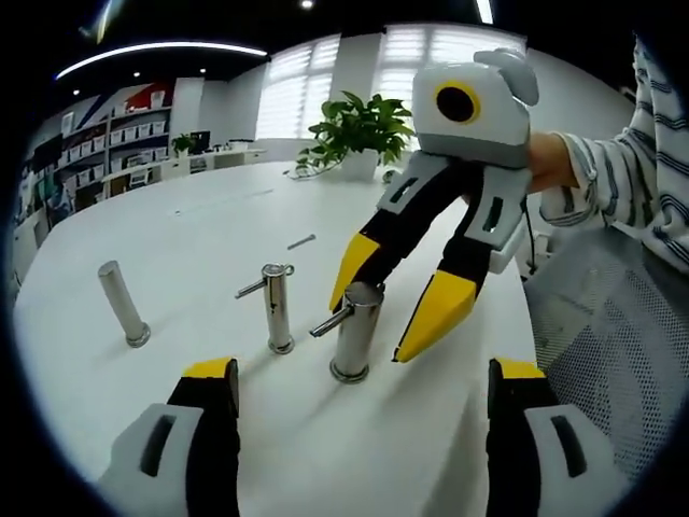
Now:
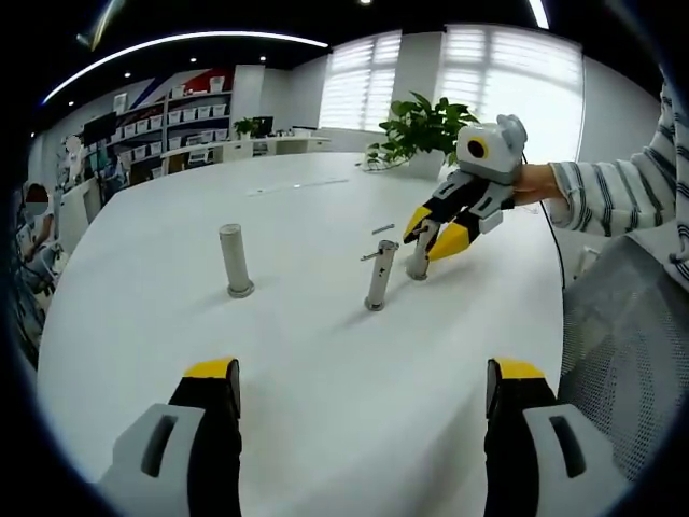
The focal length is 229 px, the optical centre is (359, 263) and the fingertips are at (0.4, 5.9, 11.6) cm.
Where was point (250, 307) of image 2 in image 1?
[148, 354]
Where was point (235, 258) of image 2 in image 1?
[120, 300]
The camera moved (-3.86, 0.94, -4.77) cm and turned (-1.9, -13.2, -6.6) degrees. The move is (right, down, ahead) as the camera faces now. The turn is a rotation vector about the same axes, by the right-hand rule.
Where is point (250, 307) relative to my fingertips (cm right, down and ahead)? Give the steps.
Match in image 1: (148, 354)
Lens distortion: too large to triangulate
Depth ≈ 18.1 cm
Right of the camera ≈ -9.5 cm
Down from the camera ≈ 3.9 cm
From the fingertips = (right, down, depth) - fingertips = (-9.5, 3.9, 18.1) - (0.4, 5.9, 11.6) = (-9.9, -2.0, 6.5) cm
Between the fingers? no
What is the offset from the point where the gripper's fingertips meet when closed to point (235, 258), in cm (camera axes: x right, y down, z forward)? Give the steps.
Match in image 1: (120, 300)
Lens distortion: too large to triangulate
Depth ≈ 17.2 cm
Right of the camera ≈ -10.4 cm
Down from the camera ≈ -0.4 cm
From the fingertips = (right, down, depth) - fingertips = (-10.4, -0.4, 17.2) - (0.4, 5.9, 11.6) = (-10.8, -6.3, 5.6) cm
Between the fingers? no
